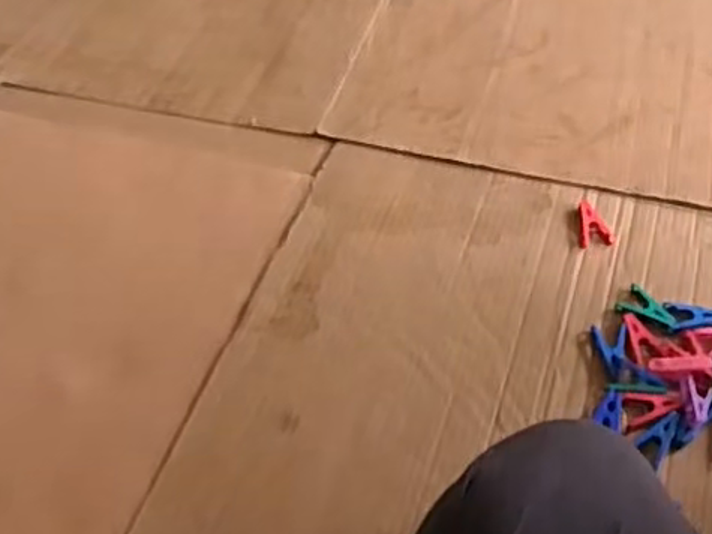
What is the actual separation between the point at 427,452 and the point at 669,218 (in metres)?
0.331

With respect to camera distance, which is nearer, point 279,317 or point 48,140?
point 279,317

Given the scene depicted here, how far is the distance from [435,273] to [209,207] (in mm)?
217

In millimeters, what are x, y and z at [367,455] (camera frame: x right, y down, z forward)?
(14, 145, 759)

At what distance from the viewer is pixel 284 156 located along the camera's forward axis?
946 mm

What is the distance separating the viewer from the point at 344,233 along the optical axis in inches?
35.01

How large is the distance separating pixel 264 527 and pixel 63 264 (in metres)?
0.299

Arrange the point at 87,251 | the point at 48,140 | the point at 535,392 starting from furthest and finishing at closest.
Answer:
the point at 48,140 → the point at 87,251 → the point at 535,392

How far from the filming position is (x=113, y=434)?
783 millimetres

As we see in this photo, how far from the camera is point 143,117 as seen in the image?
3.270ft

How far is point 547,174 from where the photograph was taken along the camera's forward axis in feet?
3.015

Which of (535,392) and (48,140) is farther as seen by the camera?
(48,140)

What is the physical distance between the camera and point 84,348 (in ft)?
2.713

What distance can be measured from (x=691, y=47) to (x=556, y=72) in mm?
163

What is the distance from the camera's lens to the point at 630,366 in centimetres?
77.7

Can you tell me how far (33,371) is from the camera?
815mm

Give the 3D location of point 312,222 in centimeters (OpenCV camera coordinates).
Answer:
(-3.5, -4.1, 89.7)

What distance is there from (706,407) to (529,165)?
1.008 feet

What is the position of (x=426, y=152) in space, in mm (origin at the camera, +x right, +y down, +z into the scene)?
(73, -114, 945)

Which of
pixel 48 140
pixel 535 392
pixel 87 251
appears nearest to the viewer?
pixel 535 392

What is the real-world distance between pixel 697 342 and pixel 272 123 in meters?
0.469

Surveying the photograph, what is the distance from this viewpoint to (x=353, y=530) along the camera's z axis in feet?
2.390
